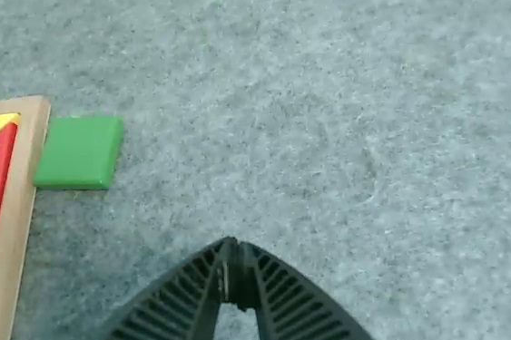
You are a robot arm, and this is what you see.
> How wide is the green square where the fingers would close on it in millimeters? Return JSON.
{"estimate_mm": 36}
